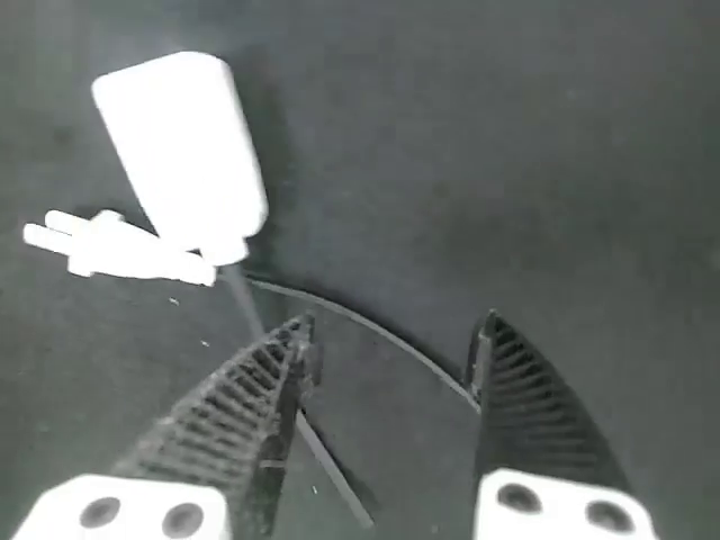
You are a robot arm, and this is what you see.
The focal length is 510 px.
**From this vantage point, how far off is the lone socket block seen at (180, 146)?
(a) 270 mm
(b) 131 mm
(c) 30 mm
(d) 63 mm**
b

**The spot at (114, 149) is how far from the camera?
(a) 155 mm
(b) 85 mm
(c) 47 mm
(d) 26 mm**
a

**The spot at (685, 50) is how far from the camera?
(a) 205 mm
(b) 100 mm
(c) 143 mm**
c

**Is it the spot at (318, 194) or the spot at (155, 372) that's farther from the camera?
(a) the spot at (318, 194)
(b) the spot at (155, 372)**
b

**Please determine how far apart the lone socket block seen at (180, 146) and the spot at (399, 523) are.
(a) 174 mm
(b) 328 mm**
a

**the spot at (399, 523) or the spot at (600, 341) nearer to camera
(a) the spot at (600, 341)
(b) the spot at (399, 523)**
a

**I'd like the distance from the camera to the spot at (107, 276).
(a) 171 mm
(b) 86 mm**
a

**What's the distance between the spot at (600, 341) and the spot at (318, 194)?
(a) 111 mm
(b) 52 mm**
a

